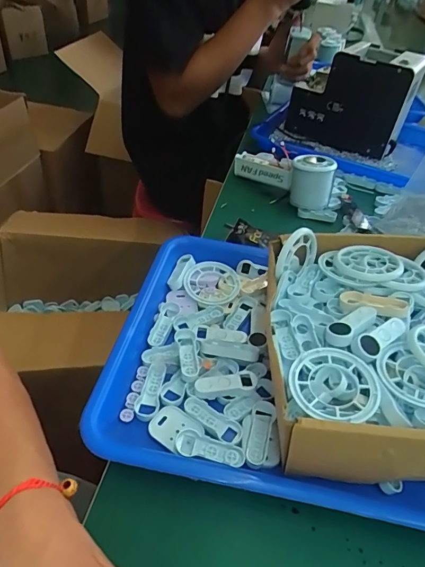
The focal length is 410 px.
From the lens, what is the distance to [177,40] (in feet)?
2.13

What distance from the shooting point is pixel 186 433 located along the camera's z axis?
0.987 feet

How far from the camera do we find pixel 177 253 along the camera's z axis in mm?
442

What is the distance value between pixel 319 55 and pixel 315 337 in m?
1.00

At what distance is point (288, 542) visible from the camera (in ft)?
0.87

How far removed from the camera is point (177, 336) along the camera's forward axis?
0.36 m

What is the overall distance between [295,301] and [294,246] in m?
0.05

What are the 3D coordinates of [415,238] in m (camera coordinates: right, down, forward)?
(0.184, -0.041, 0.368)

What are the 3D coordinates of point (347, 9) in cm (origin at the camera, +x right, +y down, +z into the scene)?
(42.7, -86.4, 127.9)

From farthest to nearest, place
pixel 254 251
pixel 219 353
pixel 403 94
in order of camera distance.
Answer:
pixel 403 94 > pixel 254 251 > pixel 219 353

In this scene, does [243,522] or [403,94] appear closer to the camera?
[243,522]

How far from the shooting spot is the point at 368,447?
241mm

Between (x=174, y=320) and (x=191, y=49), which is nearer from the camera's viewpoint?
(x=174, y=320)

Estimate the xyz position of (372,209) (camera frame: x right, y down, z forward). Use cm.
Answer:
(22.2, -10.3, 56.3)

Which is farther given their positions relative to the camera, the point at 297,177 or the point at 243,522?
the point at 297,177

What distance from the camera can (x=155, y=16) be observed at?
641 millimetres

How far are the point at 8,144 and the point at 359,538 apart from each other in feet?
3.98

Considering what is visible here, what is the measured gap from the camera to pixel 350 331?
292 mm

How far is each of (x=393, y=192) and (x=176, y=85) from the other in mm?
396

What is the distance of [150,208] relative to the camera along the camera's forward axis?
98.4cm

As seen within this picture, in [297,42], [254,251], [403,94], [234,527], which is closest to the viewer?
[234,527]

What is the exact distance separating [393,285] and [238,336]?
13.8cm

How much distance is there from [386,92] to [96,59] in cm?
91.0
